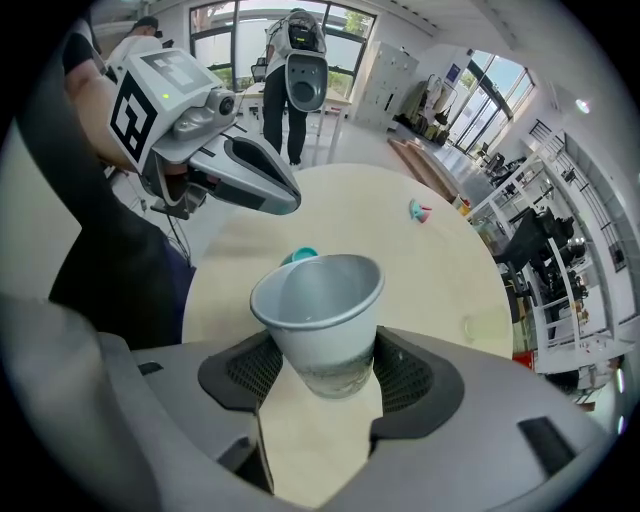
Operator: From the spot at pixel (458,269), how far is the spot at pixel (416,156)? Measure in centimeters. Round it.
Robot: 294 centimeters
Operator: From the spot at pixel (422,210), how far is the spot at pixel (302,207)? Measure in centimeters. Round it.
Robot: 35 centimeters
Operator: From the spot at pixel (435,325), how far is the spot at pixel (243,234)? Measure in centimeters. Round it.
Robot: 45 centimeters
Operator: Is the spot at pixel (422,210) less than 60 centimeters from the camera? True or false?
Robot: true
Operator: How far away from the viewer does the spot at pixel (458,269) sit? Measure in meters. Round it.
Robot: 0.36 meters
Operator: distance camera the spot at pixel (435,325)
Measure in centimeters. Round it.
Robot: 27 centimeters
